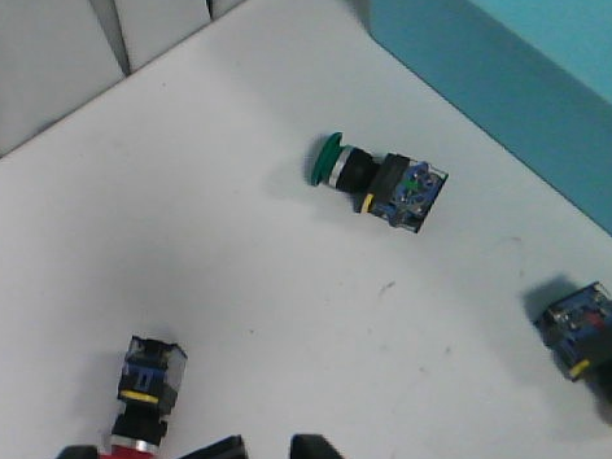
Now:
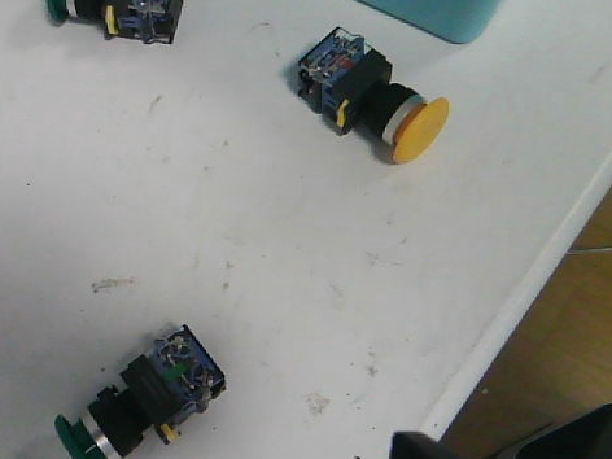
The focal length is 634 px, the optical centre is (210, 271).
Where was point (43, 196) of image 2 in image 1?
[263, 347]
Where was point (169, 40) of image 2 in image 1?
[415, 229]
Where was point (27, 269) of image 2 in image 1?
[234, 413]
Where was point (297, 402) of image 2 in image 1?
out of view
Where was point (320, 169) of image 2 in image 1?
[538, 407]
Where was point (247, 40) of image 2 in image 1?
[492, 250]
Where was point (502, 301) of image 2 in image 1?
out of view
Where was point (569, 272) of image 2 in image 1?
out of view
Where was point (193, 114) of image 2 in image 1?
[421, 310]
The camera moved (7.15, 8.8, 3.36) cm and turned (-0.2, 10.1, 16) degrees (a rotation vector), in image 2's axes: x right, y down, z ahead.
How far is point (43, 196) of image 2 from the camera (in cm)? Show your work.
Same point in image 1: (263, 347)
Lens distortion: small
Corrected for the turn = (263, 347) rotated by (0.2, -10.1, -16) degrees = (171, 343)
Disparity in y = 343 − 196 = 147 px
Pixels from centre = 343 − 271 = 72 px
Depth = (focal length × move down − pixels from centre × move ahead) ÷ disparity = (634 × 8.8 − 72 × 3.36) ÷ 147 = (5579.2 − 241.92) ÷ 147 = 5337.28 ÷ 147 = 36.3 cm
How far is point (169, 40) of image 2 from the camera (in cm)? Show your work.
Same point in image 1: (415, 229)
Lens distortion: small
Corrected for the turn = (415, 229) rotated by (0.2, -10.1, -16) degrees = (280, 191)
Disparity in y = 191 − 40 = 151 px
Pixels from centre = 191 − 271 = -80 px
Depth = (focal length × move down − pixels from centre × move ahead) ÷ disparity = (634 × 8.8 − (-80) × 3.36) ÷ 151 = (5579.2 − (-268.8)) ÷ 151 = 5848 ÷ 151 = 38.7 cm
